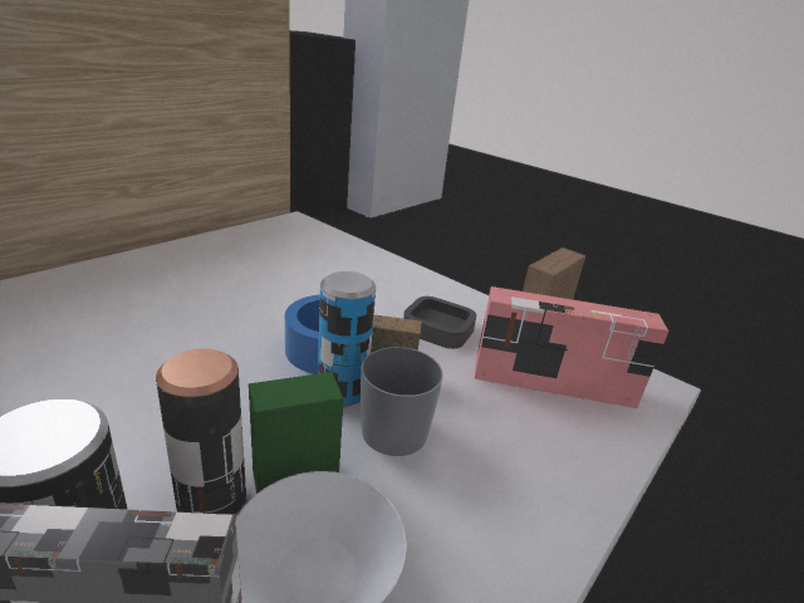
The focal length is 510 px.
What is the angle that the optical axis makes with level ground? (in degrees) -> 28°.
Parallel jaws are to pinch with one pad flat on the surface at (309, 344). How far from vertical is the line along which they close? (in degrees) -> 90°.
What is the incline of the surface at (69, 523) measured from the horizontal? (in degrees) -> 0°.
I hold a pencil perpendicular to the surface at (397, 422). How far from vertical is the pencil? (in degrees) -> 86°.
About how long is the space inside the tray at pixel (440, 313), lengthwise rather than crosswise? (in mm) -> 68 millimetres.
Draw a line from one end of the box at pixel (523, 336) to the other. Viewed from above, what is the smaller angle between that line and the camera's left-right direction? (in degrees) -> 10°.
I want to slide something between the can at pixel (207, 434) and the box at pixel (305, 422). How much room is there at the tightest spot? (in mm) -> 8 millimetres.
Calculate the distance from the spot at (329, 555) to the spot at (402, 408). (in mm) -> 128 millimetres.
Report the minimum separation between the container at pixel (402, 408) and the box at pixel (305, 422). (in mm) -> 35 millimetres.
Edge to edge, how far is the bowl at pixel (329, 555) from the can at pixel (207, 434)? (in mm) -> 23 millimetres.
